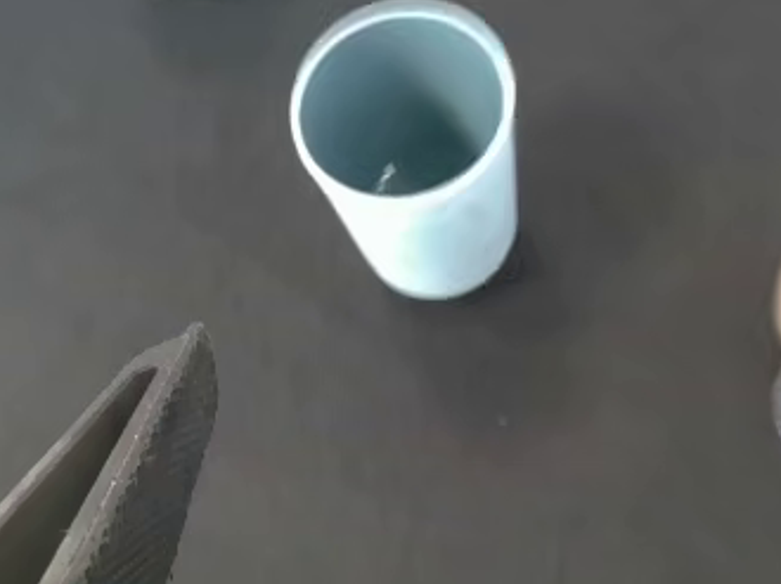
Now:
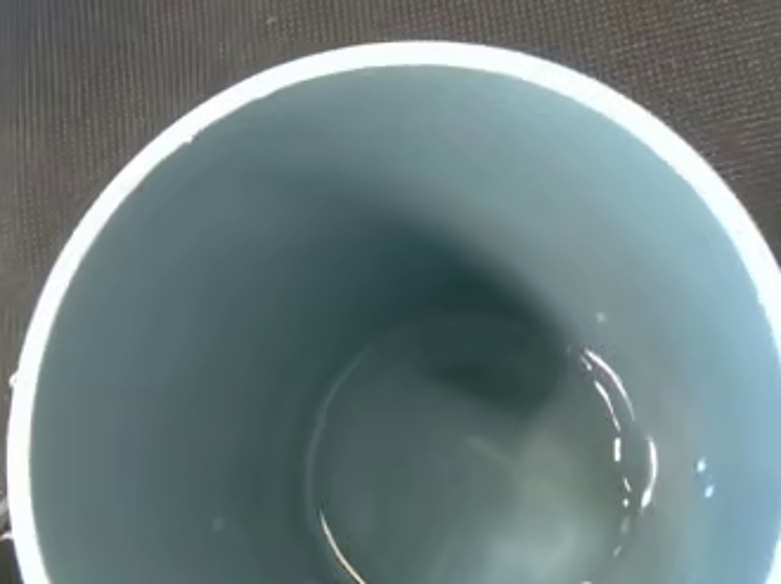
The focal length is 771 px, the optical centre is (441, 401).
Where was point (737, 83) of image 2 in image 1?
[572, 53]
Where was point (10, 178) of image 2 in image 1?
[209, 109]
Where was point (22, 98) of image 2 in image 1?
[214, 71]
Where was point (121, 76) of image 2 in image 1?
[266, 59]
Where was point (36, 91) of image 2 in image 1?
[222, 67]
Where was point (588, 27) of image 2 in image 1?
[499, 28]
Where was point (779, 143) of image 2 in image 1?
[592, 80]
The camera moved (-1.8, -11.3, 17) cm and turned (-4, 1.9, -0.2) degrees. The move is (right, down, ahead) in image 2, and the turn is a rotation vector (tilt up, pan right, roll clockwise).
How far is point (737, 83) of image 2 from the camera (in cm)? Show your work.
In image 1: (572, 53)
Lens distortion: small
With the camera's turn undone = (572, 53) rotated by (4, -1.9, 0.2) degrees = (551, -12)
Parallax in x = 551 - 737 = -186 px
Pixels from centre = 551 - 441 = 110 px
Depth = (focal length × move right - pixels from centre × move ahead) / parallax = (771 × (-1.8) - 110 × 17) / (-186) = (-1387.8 - 1870) / (-186) = -3257.8 / (-186) = 17.5 cm
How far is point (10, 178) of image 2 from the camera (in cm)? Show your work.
In image 1: (209, 109)
Lens distortion: small
With the camera's turn undone = (209, 109) rotated by (4, -1.9, 0.2) degrees = (175, 41)
Parallax in x = 175 - 10 = 165 px
Pixels from centre = 175 - 441 = -266 px
Depth = (focal length × move right - pixels from centre × move ahead) / parallax = (771 × (-1.8) - (-266) × 17) / 165 = (-1387.8 - (-4522)) / 165 = 3134.2 / 165 = 19.0 cm
